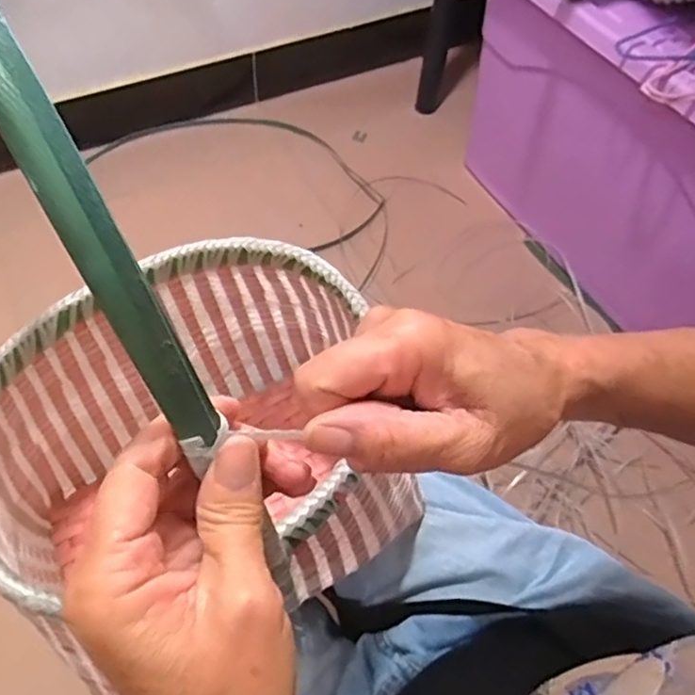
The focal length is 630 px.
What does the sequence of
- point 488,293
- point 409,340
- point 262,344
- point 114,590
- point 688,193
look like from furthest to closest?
1. point 488,293
2. point 688,193
3. point 262,344
4. point 409,340
5. point 114,590

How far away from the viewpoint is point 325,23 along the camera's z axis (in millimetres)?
1283

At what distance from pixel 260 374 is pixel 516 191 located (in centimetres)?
78.8

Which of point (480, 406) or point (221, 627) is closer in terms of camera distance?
point (221, 627)

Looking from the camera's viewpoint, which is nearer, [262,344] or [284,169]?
[262,344]

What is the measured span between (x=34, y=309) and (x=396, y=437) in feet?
3.245

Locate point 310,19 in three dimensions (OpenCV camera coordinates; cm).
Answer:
(-7.8, -68.0, 125.3)

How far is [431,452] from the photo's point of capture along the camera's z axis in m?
0.233

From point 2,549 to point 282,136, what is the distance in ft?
3.333

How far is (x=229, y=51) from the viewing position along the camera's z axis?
1176 mm

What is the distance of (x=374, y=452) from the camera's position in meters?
0.231

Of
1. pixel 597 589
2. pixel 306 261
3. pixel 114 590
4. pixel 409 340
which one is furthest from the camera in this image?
pixel 597 589

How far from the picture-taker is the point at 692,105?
2.454ft

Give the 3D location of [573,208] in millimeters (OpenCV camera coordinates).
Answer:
(382, -239, 1071)

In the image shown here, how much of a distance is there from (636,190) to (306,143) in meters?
0.622

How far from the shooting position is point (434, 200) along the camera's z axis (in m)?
1.219

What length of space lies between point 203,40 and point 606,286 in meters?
0.846

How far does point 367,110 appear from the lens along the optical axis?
138.4cm

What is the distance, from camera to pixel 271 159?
4.015 feet

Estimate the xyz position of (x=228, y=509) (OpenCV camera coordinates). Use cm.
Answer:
(-4.2, 5.6, 22.1)

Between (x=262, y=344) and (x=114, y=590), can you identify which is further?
(x=262, y=344)

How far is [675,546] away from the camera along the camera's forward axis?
2.983 feet

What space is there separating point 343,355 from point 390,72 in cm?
131.0
